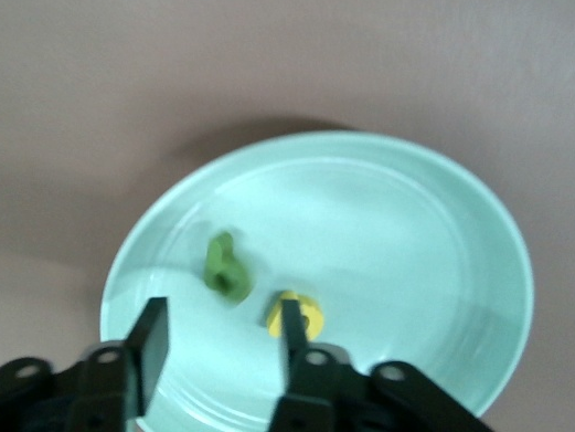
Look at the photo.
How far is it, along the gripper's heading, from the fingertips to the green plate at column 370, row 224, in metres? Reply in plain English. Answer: The gripper's remaining advance to be level with the green plate at column 370, row 224 is 0.041 m.
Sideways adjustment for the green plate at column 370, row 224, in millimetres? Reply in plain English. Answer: The lateral shift required before the jaws line up with the green plate at column 370, row 224 is 66 mm right.
